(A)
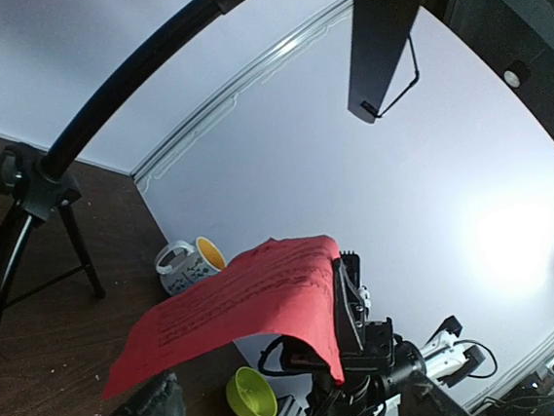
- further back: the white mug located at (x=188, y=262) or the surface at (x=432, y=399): the white mug located at (x=188, y=262)
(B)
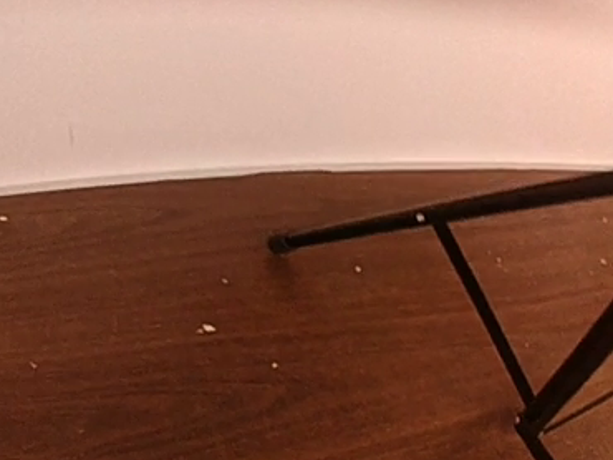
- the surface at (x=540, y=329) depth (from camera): 44 cm
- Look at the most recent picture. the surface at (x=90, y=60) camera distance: 44 cm
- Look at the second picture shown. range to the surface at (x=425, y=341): 41 cm
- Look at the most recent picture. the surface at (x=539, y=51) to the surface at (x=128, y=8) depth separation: 15 cm
